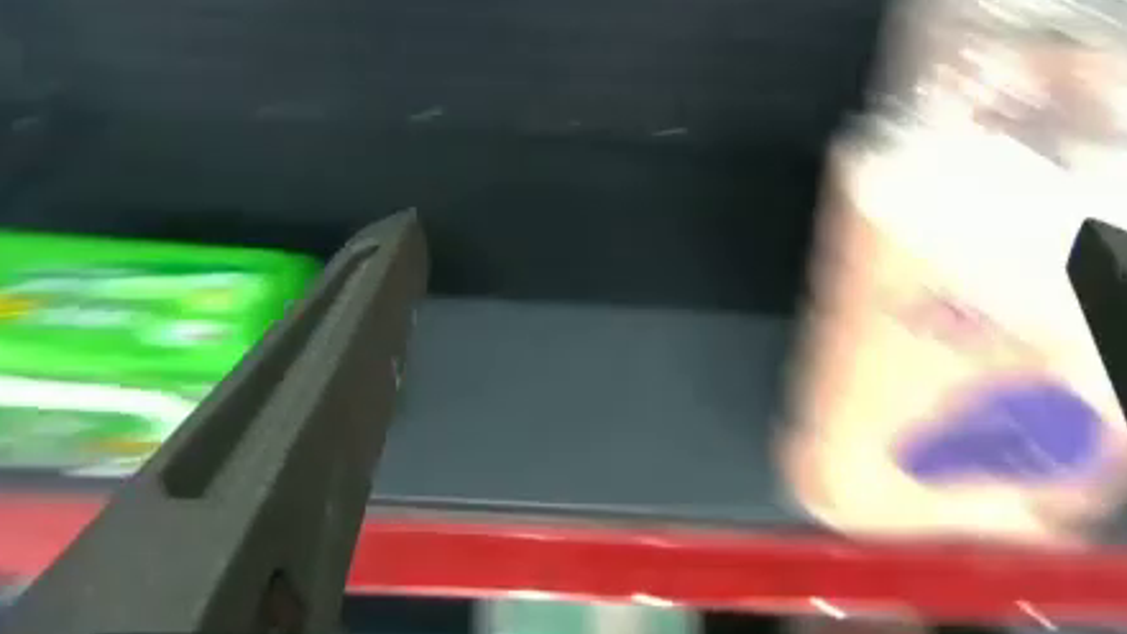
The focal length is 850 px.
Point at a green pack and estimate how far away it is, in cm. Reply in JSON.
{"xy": [60, 341], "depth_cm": 32.6}
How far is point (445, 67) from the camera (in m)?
0.538
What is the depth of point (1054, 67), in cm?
27.0
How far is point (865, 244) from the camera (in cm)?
28.7
